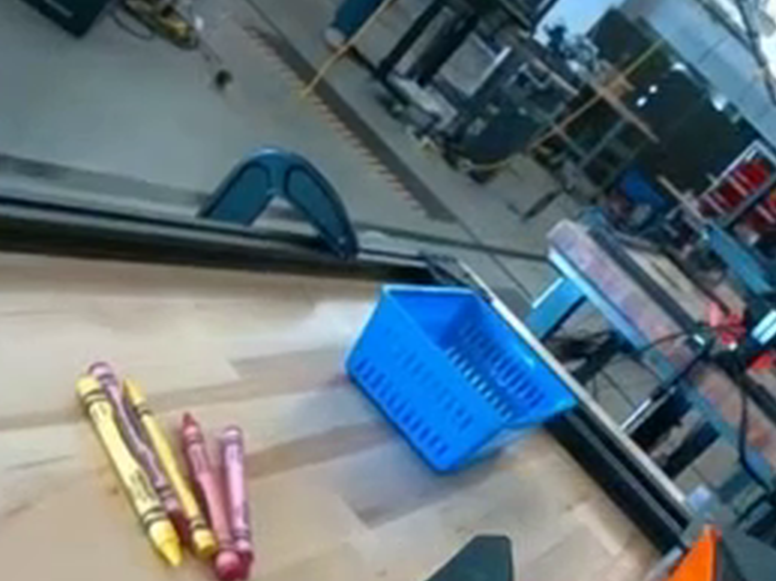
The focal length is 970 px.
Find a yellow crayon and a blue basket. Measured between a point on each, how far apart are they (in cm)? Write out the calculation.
Yellow crayon: at (94, 396), depth ≈ 37.8 cm
Blue basket: at (447, 369), depth ≈ 54.7 cm
Gap across the image ≈ 12.4 cm
Depth gap = 54.7 - 37.8 = 16.9 cm
Distance = sqrt(gap across the image^2 + depth gap^2) = sqrt(12.4^2 + 16.9^2) = 21.0 cm
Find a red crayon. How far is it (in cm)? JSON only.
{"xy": [226, 561], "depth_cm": 36.5}
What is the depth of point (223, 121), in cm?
351.1
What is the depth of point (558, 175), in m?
4.641
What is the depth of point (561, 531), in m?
0.647
